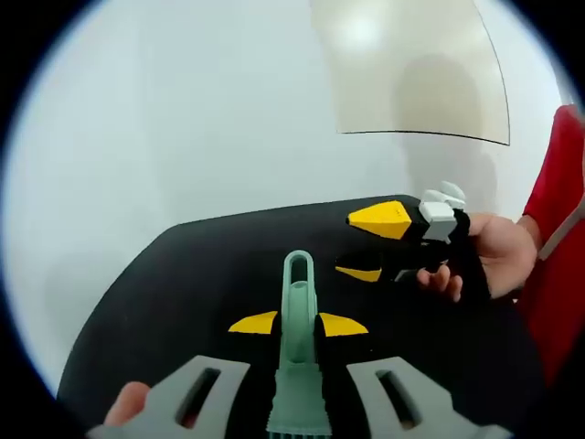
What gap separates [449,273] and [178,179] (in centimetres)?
57.4

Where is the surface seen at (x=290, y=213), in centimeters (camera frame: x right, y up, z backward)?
(-1.9, 2.6, -41.0)

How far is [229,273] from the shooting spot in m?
0.265

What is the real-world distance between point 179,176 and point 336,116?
414 mm

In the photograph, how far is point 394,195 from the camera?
16.14 inches

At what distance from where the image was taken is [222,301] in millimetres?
219

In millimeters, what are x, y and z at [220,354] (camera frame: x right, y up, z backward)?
(-33, -54, -63)

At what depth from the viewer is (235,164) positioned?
16.21 inches

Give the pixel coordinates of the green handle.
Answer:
(298,311)

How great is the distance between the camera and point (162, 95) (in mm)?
315

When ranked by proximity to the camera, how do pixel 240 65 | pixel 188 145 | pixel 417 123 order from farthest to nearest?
pixel 188 145
pixel 417 123
pixel 240 65

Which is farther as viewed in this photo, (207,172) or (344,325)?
(207,172)

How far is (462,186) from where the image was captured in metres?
0.377

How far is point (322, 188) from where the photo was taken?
42.6cm

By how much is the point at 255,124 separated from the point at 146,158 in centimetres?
34.8

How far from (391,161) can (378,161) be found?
32 millimetres

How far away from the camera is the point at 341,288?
0.682 feet

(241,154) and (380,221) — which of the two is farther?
(241,154)
